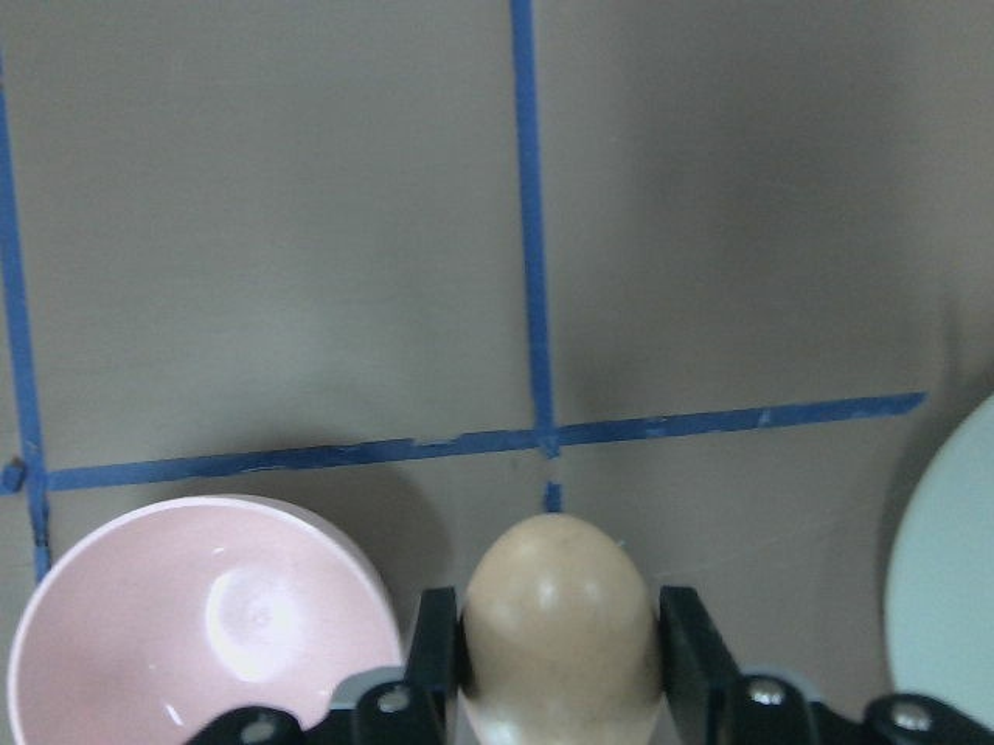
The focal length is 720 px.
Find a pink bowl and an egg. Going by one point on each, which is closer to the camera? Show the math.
Pink bowl: at (194, 609), depth ≈ 32.8 cm
Egg: at (561, 629), depth ≈ 13.7 cm
Compare the depths: 13.7 < 32.8
Answer: egg
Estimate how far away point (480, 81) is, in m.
0.338
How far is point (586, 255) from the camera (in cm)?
34.5
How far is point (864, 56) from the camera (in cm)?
34.6
